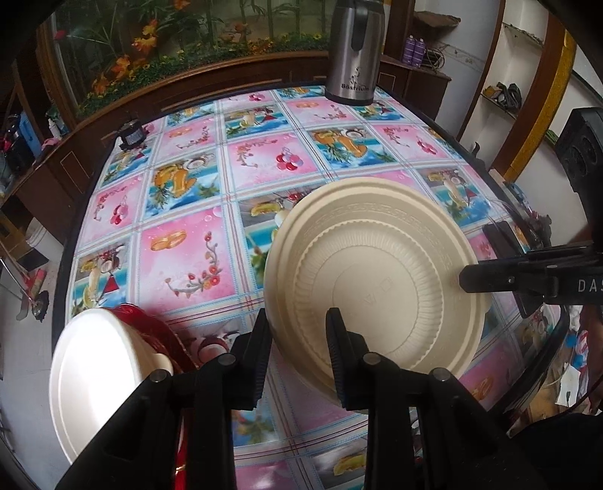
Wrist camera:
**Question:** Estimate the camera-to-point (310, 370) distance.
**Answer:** 10.5 cm

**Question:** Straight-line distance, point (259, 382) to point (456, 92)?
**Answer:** 184.1 cm

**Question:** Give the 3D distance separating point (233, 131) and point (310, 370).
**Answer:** 43.3 cm

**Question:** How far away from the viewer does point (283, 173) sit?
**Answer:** 32.1 cm

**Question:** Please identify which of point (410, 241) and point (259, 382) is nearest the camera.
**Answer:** point (259, 382)

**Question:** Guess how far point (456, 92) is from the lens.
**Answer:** 102.0 cm

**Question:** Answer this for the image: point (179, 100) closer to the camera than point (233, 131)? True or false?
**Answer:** false

